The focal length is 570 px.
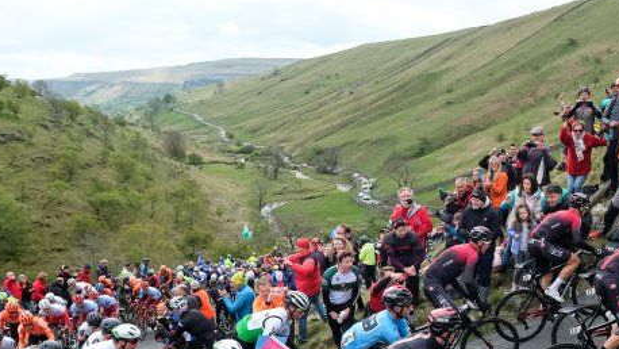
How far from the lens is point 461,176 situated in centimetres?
1245

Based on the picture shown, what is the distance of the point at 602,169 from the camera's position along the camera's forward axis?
46.0 ft

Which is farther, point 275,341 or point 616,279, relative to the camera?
point 275,341

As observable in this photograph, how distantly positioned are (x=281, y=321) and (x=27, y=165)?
58.7 m

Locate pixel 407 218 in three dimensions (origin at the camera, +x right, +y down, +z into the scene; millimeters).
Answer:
(2070, 910, 11800)

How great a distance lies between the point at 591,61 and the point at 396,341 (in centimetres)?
7792

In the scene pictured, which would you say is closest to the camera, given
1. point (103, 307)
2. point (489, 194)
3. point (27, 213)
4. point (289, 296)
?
point (289, 296)

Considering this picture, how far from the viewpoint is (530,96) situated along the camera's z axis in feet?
247

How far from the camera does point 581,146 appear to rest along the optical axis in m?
11.7

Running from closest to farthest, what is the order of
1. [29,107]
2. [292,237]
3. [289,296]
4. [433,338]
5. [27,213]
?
[433,338]
[289,296]
[27,213]
[292,237]
[29,107]

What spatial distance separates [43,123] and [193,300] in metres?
72.9

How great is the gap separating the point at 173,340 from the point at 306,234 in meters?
54.7

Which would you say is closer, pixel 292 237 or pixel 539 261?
pixel 539 261

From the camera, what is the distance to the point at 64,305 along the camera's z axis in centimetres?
1993

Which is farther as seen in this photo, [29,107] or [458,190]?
[29,107]

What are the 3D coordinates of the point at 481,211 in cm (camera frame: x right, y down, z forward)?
(327, 68, 1046)

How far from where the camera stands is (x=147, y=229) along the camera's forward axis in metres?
54.8

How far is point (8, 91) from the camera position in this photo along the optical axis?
87.2 m

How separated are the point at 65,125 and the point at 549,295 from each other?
79998mm

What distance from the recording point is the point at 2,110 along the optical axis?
251 ft

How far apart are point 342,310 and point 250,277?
29.5 feet

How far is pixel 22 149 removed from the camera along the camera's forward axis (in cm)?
6530

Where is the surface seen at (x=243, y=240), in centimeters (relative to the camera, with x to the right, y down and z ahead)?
(-622, 694, 6175)
